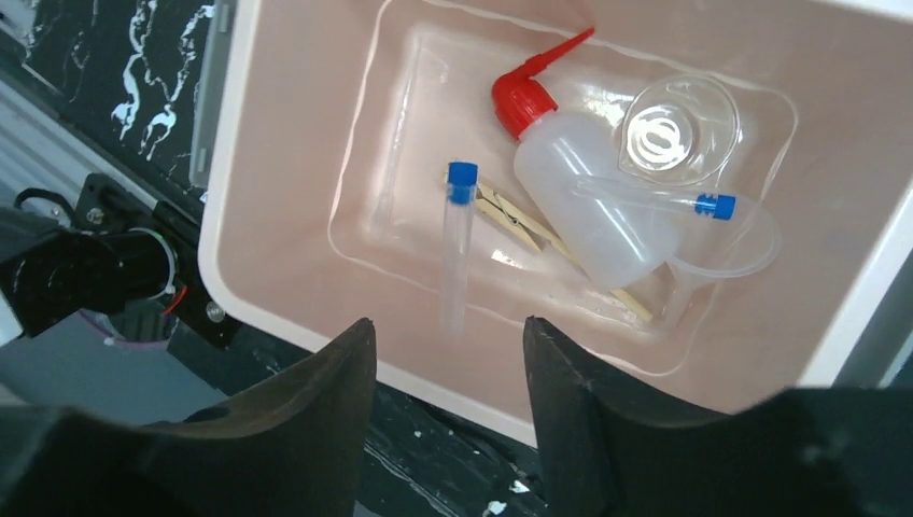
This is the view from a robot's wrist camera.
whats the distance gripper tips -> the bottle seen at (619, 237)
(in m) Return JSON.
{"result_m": 0.157}
